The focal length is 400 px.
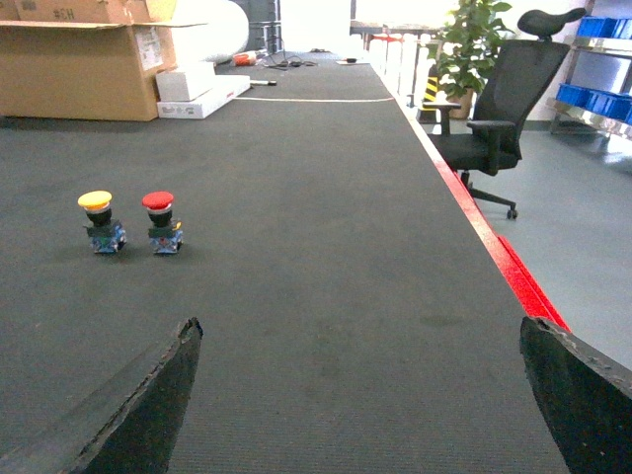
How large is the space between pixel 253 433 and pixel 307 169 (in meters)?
0.602

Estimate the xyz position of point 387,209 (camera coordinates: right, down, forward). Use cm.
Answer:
(11.0, -6.1, 67.2)

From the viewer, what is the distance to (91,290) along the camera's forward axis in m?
0.460

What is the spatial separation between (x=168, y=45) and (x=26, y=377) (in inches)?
43.92

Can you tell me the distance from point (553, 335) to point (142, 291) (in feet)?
1.495

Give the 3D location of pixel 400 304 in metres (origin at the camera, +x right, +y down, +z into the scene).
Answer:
(0.088, 0.067, 0.451)

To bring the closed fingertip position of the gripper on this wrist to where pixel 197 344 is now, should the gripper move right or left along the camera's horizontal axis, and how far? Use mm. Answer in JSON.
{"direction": "left", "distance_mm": 40}

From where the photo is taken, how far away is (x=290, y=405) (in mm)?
333

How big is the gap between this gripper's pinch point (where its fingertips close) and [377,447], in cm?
24.5

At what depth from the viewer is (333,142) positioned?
984 millimetres

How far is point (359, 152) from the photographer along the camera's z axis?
0.929 meters

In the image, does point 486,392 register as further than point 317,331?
No

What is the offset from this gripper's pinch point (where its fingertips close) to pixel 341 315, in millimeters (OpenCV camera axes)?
(11, 53, 331)

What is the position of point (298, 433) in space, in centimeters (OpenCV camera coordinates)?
(-1.9, 14.8, 31.3)

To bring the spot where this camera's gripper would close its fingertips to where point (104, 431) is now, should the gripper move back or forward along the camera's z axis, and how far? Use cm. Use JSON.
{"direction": "back", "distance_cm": 3.7}

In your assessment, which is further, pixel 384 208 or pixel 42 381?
pixel 384 208

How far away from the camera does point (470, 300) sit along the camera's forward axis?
1.505 feet

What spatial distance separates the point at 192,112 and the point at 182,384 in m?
1.190

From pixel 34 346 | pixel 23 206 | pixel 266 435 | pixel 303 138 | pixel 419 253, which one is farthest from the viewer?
pixel 303 138

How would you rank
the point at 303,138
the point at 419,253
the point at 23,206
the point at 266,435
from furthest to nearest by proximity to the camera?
the point at 303,138
the point at 23,206
the point at 419,253
the point at 266,435

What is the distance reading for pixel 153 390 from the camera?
7.7 centimetres

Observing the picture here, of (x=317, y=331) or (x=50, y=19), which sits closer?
(x=317, y=331)

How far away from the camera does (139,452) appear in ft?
0.242

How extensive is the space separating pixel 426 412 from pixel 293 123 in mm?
952

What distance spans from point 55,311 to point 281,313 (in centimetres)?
24.5

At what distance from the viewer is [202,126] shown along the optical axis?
1.086 meters

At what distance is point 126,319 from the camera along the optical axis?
0.419 metres
